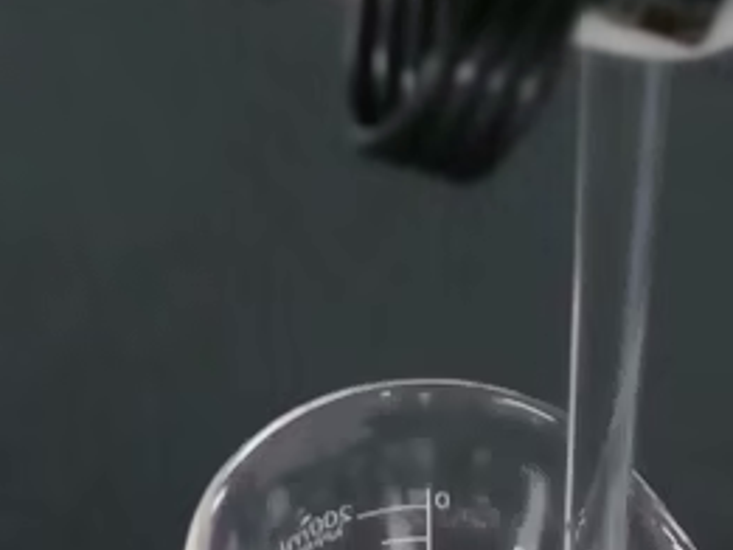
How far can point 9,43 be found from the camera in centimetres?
48.2

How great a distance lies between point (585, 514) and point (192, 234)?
0.191 m

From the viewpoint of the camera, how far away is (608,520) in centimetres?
24.9

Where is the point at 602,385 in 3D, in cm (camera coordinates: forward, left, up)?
(38.1, -5.3, -2.5)

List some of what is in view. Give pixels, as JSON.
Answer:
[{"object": "thin glass rod", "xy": [610, 332]}]

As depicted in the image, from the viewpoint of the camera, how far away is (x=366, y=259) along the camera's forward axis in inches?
16.39

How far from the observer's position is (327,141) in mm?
449

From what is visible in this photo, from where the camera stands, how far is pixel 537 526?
26.6 cm

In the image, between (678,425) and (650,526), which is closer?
(650,526)

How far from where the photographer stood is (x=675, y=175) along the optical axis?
17.19 inches

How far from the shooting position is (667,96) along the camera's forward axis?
450mm

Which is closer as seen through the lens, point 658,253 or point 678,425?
point 678,425

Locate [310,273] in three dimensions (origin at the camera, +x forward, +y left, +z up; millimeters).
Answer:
(413, 14, 0)

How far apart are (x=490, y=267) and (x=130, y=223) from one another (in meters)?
0.090

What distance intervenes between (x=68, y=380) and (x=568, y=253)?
0.123 meters

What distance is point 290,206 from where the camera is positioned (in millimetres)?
431
